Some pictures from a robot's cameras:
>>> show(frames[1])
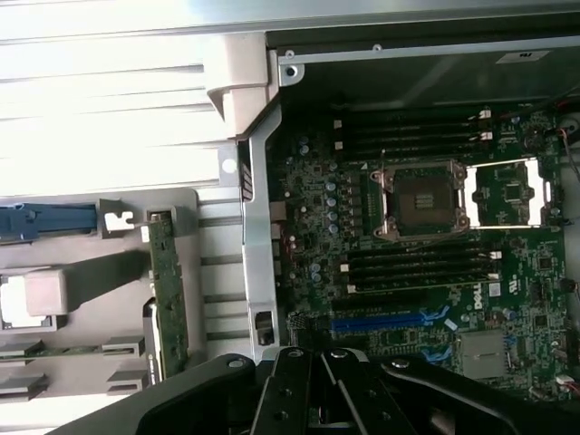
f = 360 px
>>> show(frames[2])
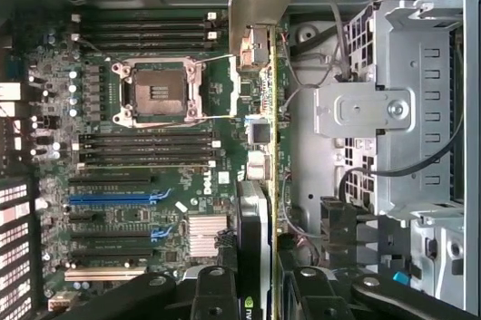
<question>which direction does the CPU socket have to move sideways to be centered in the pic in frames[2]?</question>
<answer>right</answer>
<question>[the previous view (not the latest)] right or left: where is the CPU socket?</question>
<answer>right</answer>
